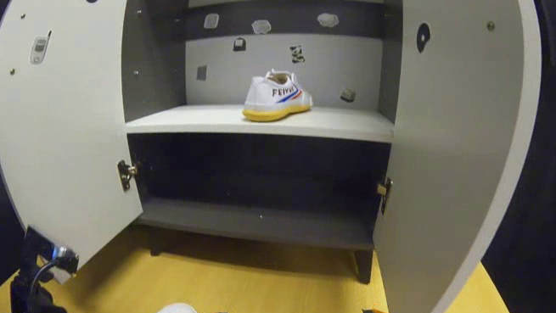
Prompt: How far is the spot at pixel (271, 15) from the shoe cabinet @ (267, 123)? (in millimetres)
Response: 387

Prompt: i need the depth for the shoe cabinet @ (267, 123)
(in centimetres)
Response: 40.1

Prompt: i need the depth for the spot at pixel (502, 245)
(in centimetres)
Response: 67.2

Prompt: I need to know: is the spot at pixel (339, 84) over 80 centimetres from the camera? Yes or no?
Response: No

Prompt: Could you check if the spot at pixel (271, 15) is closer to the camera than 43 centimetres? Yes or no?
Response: No

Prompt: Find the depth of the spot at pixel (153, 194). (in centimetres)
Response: 55.5

